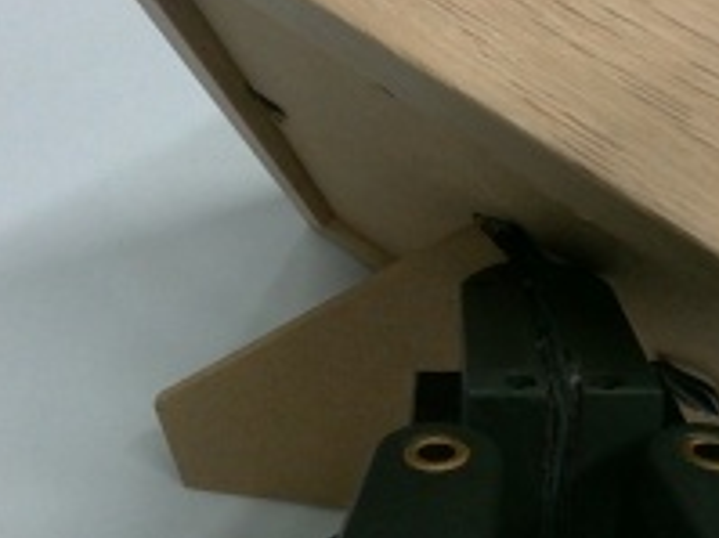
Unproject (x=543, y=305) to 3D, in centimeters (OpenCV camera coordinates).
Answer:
(2.0, 0.4, 8.5)

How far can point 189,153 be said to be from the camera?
21.4cm

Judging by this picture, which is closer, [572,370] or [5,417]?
[572,370]

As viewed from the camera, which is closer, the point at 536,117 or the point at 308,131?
the point at 536,117

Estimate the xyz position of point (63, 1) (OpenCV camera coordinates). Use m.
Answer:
(-0.087, -0.080, 0.250)

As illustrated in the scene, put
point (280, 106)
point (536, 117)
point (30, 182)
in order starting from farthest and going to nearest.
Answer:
point (30, 182) → point (280, 106) → point (536, 117)

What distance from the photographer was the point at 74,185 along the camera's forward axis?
206 mm

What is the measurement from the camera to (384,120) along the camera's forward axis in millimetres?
97

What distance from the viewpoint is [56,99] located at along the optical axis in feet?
0.736

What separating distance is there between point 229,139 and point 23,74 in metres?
0.061

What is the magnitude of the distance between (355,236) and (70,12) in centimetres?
12.2

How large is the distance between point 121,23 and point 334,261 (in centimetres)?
10.8

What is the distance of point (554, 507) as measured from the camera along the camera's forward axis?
0.072 m

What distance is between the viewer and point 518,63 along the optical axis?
0.059m

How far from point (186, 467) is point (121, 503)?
0.050ft

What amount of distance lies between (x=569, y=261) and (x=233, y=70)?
0.204 feet

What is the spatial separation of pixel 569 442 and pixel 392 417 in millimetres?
57

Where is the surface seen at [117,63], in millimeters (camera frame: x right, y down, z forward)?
(-67, -58, 235)

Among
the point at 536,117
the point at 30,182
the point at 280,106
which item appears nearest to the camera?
the point at 536,117

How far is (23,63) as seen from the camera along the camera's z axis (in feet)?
0.764

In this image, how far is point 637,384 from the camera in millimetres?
70

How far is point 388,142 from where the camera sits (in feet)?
0.341
